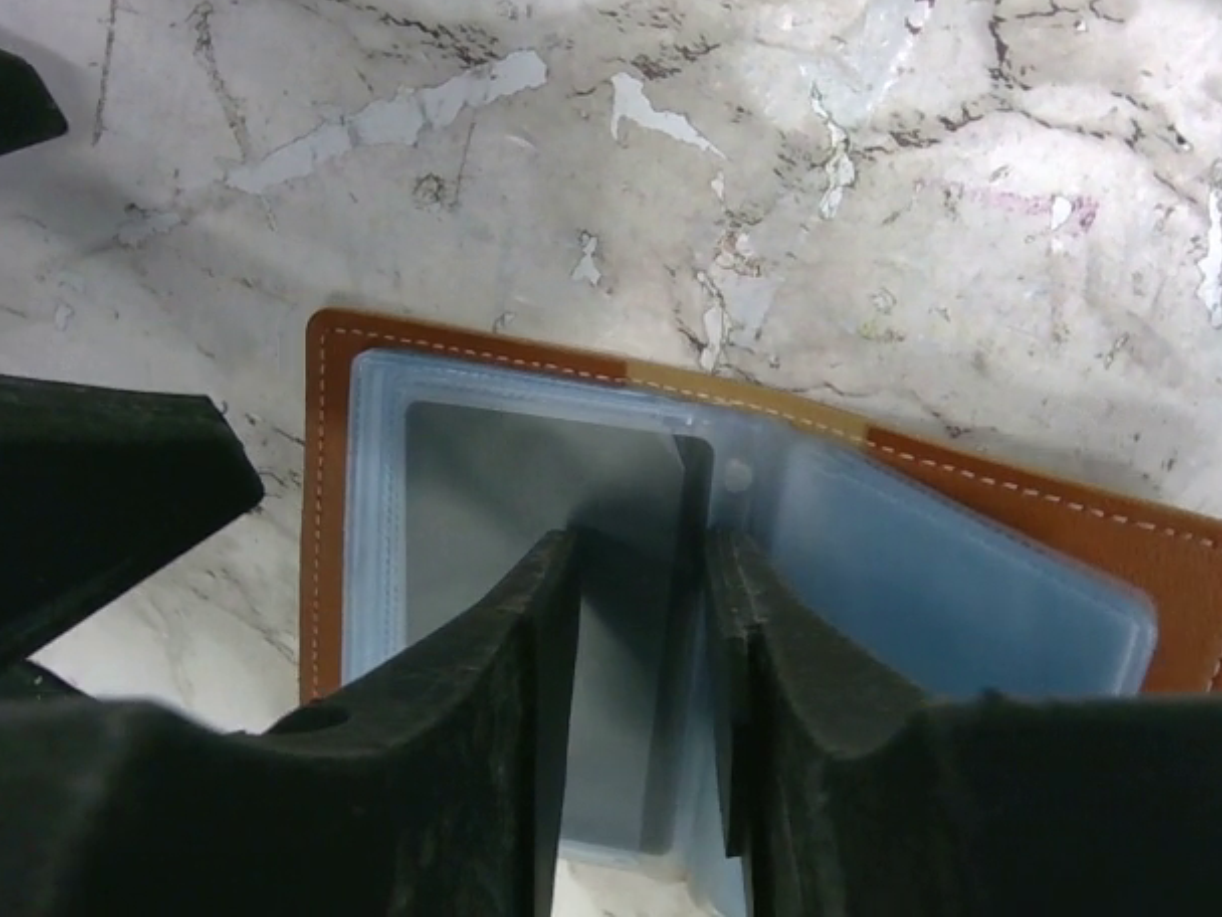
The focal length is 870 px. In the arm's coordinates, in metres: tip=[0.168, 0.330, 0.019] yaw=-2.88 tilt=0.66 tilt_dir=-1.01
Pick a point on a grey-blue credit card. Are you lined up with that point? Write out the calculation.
Grey-blue credit card: pixel (491, 495)
Going straight down, the gripper lands at: (646, 547)
Gap right in the picture ≈ -0.027 m
Gap up in the picture ≈ 0.008 m
Picture right, in the arm's axes = (cos(yaw), sin(yaw)) = (cos(-2.88), sin(-2.88)) = (-0.966, -0.259)
Picture up, in the arm's axes = (-sin(yaw), cos(yaw)) = (0.259, -0.966)
Move = gap right × picture right + gap up × picture up = -0.027 × (-0.966, -0.259) + 0.008 × (0.259, -0.966) = (0.028, -0.001) m
Goal = tip + move = (0.168, 0.330) + (0.028, -0.001) = (0.196, 0.329) m
Distance to move = √(0.028² + (-0.001)²) = 0.028 m
Lined up (within 0.02 m)? 0.028 ≥ 0.02, so no
